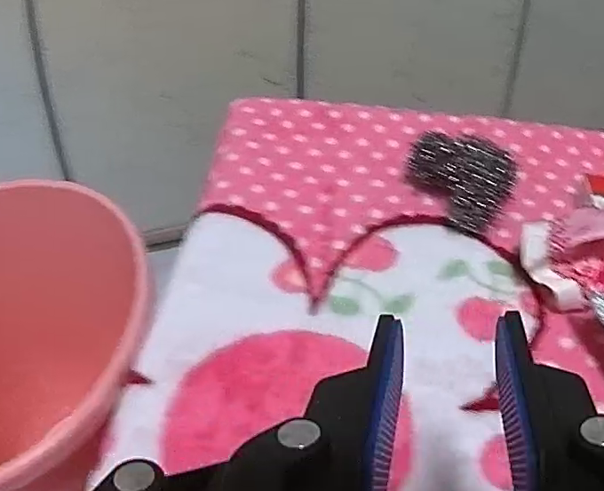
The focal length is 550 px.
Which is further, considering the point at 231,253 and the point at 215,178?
the point at 215,178

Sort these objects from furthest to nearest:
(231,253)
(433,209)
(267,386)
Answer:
(433,209)
(231,253)
(267,386)

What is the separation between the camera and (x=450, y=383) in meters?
0.24

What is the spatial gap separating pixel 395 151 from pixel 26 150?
0.66 m

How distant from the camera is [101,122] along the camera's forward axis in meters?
0.79

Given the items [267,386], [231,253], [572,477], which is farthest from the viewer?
[231,253]

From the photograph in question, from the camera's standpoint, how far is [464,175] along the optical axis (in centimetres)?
29.9

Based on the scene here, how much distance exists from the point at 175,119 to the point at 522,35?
607 millimetres

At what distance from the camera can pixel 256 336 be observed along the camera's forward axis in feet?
0.85

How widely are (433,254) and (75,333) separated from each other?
288 mm

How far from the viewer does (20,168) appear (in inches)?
31.23

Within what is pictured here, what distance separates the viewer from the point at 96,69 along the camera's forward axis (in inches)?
28.71

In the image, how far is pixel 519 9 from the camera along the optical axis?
0.81 metres

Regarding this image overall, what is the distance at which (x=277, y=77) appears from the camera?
81.2cm

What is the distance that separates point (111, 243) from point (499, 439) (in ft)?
0.80

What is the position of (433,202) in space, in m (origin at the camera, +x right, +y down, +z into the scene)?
(0.081, -0.026, 0.328)

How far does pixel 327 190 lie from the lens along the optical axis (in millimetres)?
339

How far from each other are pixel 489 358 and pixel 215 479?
0.19 meters

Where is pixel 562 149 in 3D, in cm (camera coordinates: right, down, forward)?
(18.6, -6.8, 35.7)

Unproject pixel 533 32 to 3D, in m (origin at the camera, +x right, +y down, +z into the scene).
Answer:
(0.397, -0.379, 0.852)

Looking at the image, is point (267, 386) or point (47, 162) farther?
point (47, 162)

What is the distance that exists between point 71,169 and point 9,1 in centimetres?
28.3
